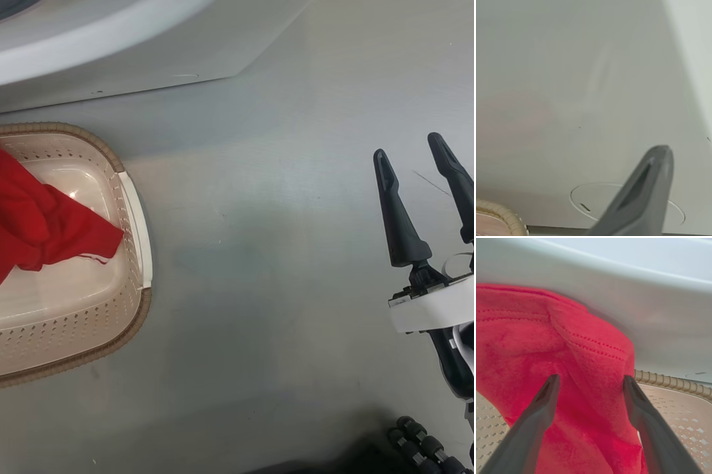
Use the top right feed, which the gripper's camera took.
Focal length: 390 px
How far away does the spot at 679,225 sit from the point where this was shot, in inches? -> 15.8 in, roughly.
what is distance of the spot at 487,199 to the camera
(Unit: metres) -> Its depth is about 0.464 m.
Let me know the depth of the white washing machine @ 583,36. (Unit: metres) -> That's 0.236 m.
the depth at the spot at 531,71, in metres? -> The spot at 531,71 sits about 0.273 m away.
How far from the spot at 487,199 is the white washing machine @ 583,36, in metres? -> ~0.283 m
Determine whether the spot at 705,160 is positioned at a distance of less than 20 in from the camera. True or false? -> true
